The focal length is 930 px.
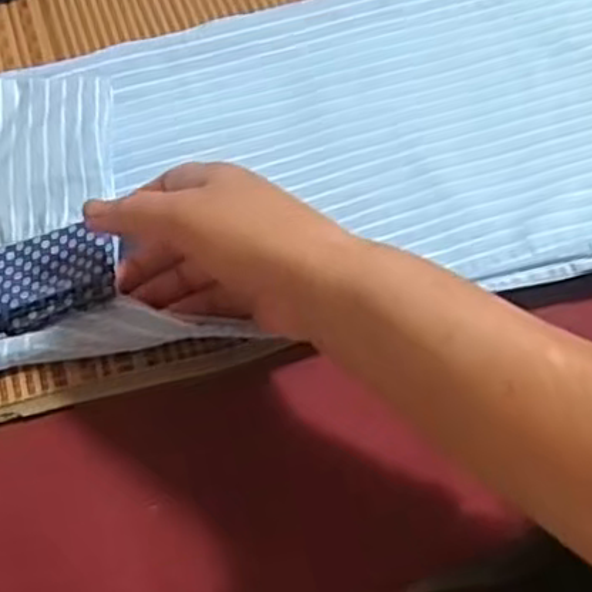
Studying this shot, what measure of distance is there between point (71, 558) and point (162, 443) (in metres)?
0.07

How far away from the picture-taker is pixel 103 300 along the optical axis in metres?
0.45

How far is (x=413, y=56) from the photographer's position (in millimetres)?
577

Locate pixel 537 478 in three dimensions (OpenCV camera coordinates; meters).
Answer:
(0.090, 0.068, 0.382)

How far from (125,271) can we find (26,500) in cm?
12.2

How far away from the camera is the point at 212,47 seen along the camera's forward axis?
0.56 meters

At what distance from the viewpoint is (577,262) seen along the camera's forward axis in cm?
49.8

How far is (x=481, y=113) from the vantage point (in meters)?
0.57

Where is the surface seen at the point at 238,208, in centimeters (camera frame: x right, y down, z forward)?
(-2.6, -3.8, 40.3)

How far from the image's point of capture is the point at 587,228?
0.51m

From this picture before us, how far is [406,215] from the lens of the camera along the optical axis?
0.52 metres

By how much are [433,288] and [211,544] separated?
0.16 metres

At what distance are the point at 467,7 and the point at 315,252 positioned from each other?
292mm

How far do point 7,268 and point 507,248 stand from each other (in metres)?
0.26

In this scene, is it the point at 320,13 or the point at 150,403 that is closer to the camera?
the point at 150,403

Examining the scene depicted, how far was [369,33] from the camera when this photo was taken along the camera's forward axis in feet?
1.90

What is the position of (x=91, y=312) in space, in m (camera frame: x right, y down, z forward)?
(-0.100, 0.008, 0.448)

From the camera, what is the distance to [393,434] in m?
0.46

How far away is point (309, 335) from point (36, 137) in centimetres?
21.0
